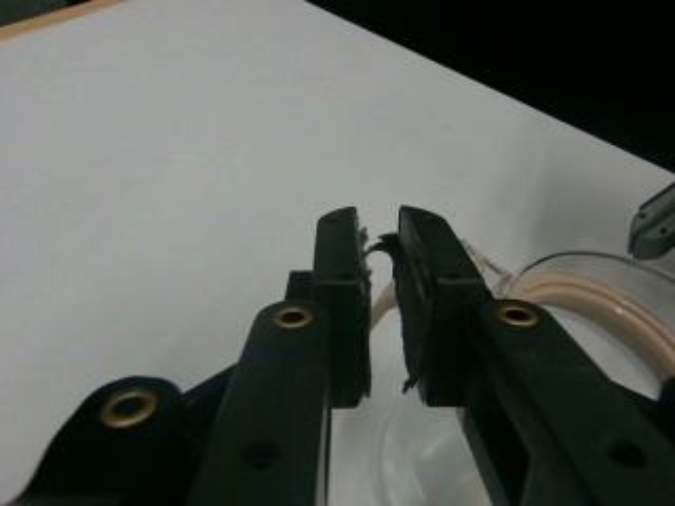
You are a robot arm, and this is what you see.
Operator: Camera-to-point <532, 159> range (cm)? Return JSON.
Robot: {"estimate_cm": 38}
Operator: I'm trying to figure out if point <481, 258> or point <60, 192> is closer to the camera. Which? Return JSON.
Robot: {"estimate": "point <60, 192>"}
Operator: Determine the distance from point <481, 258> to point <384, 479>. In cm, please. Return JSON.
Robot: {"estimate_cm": 15}
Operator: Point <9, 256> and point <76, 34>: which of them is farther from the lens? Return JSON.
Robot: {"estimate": "point <76, 34>"}
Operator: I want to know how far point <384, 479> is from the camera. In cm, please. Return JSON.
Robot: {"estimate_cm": 19}
